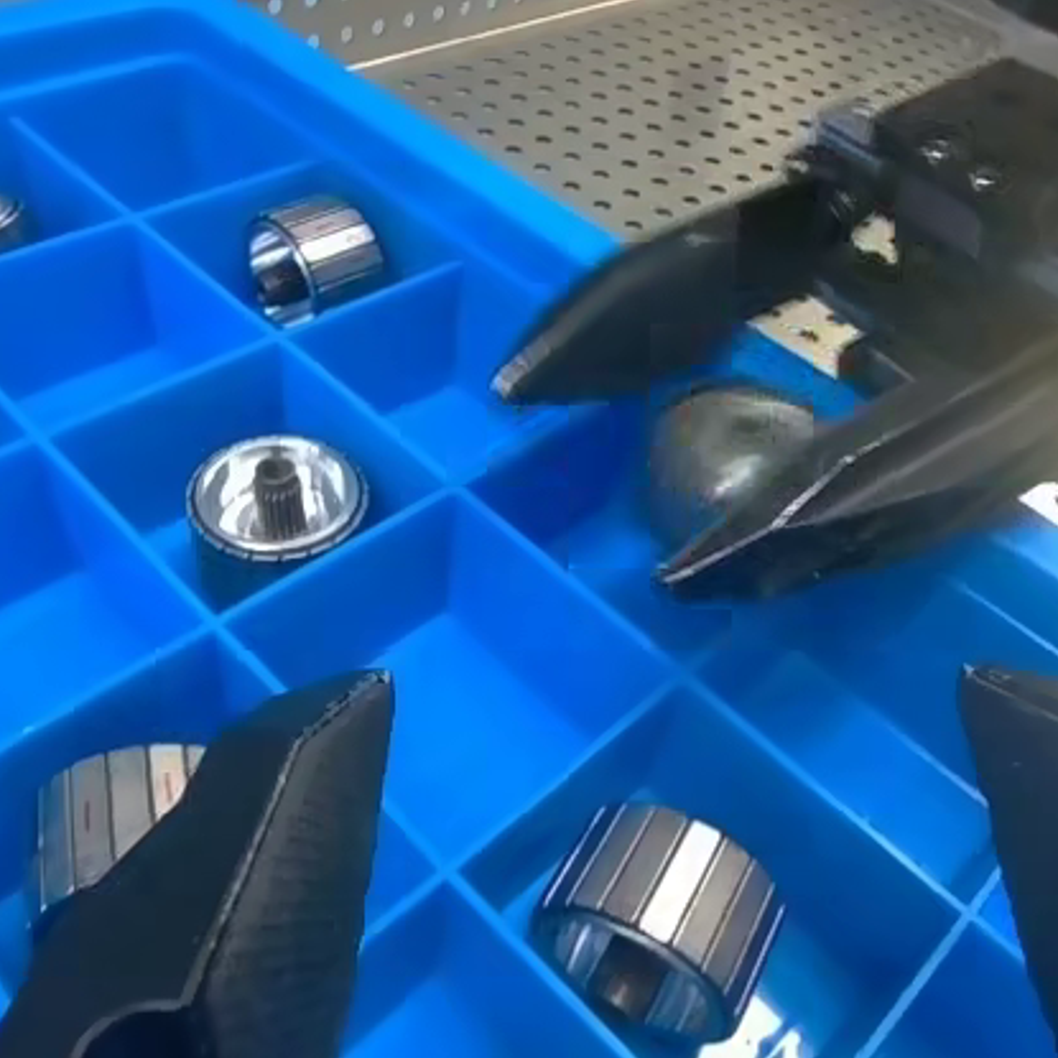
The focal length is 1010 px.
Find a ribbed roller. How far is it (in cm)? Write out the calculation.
Location: (656, 916)
Edge pixels: (560, 872), (761, 972)
Span in the image = √((761 - 560)² + (972 - 872)²) = 225 px
Real span ≈ 3.4 cm
Depth = focal length × real span / span in the image = 1010 × 3.4 / 225 = 15.3 cm
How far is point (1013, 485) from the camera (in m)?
0.16
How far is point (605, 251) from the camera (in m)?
0.21
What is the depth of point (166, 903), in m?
0.07
